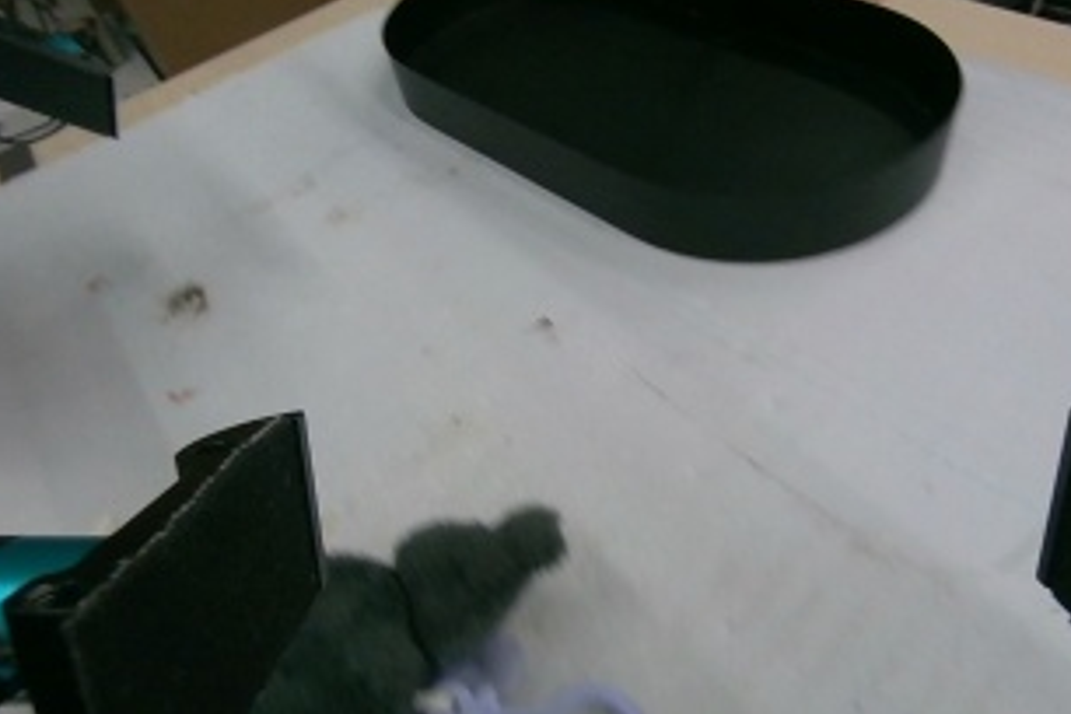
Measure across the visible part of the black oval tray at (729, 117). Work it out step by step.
Actual size ≈ 22.5 cm
Edges: (432, 124), (946, 124)
Size in pixels = 946 - 432 = 514 px
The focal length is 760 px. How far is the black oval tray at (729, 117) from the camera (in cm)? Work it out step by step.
Depth = focal length * actual size / size in pixels = 760 * 22.5 / 514 = 33.3 cm
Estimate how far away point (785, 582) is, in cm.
20.1
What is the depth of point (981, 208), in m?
0.282
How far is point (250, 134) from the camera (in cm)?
39.4
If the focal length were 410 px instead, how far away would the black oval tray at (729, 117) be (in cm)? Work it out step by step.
Depth = focal length * actual size / size in pixels = 410 * 22.5 / 514 = 17.9 cm
